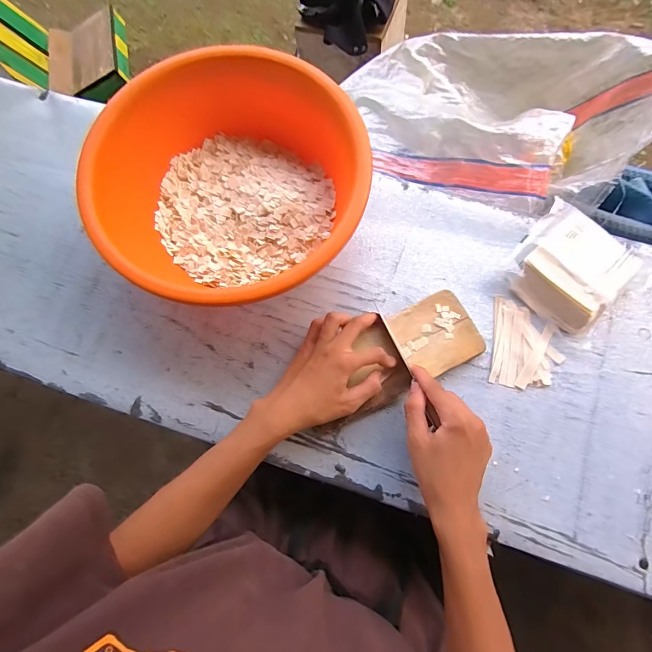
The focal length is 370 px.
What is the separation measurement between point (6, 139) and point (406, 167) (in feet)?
2.08

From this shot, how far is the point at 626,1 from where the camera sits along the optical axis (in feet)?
5.60

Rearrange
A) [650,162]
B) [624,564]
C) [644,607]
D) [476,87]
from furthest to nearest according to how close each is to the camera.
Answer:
[650,162] → [644,607] → [476,87] → [624,564]

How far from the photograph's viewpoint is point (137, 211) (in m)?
0.47

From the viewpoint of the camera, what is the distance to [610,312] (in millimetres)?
457

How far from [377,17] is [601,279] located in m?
1.02

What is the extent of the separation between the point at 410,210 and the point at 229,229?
0.24m

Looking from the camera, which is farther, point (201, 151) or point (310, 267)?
point (201, 151)

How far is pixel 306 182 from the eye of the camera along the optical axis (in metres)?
0.49

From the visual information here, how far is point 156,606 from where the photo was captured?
0.26 metres

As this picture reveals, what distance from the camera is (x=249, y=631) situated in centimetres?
26.3

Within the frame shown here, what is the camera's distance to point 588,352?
0.45 metres

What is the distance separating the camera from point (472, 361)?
450mm

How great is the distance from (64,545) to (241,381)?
0.22m

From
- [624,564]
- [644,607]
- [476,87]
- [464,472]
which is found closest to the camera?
[464,472]

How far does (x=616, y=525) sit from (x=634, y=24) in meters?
2.24

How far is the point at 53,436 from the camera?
1.18 m

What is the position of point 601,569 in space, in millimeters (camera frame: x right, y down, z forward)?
(288, 255, 388)

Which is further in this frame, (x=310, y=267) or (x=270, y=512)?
(x=270, y=512)

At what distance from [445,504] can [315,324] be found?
0.23 m

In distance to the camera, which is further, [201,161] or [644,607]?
[644,607]

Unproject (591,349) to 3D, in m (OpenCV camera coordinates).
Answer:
(0.319, 0.028, 0.446)

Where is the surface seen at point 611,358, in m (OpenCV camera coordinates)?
(0.341, 0.038, 0.444)
